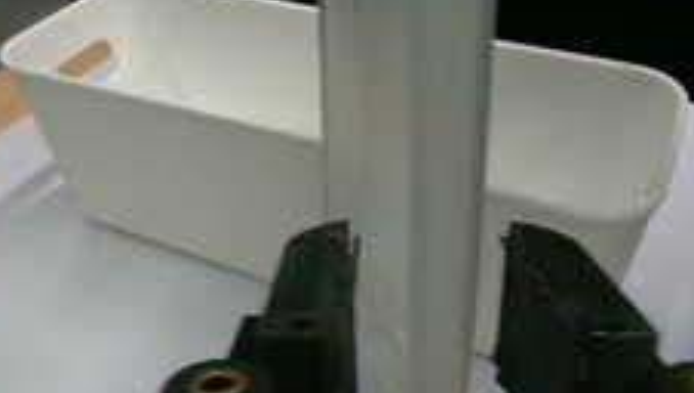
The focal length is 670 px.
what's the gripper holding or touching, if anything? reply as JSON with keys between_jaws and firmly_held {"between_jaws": "tall pale grey-white upright object", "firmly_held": "unclear"}
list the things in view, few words white bin, pale upright object, black gripper jaws, white surface
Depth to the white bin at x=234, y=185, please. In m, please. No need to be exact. 0.27
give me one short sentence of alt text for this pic Black gripper jaws on either side of a pale upright object, with a white bin behind it on a white surface.
